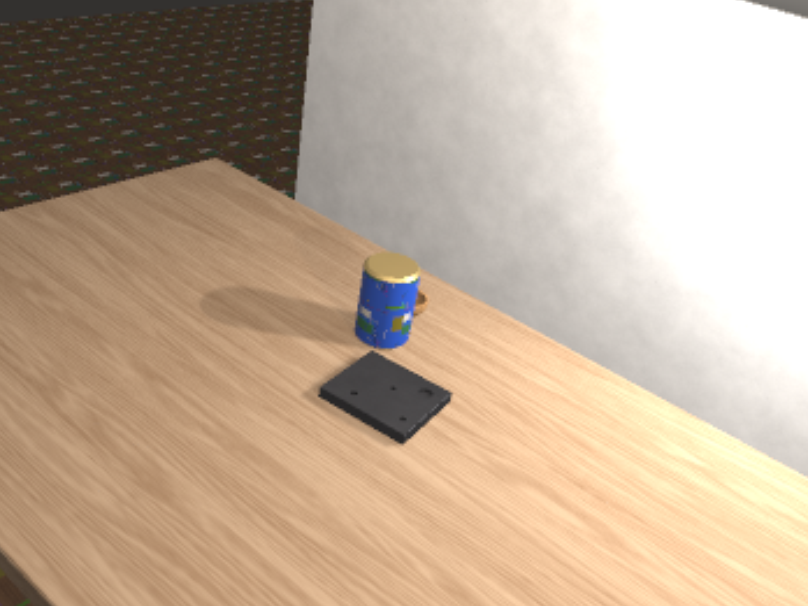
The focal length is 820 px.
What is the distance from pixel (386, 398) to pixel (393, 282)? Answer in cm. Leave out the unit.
15
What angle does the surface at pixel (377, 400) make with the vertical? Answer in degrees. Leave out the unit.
90
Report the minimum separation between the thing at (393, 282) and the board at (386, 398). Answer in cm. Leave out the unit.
2
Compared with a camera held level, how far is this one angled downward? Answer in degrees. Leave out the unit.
32
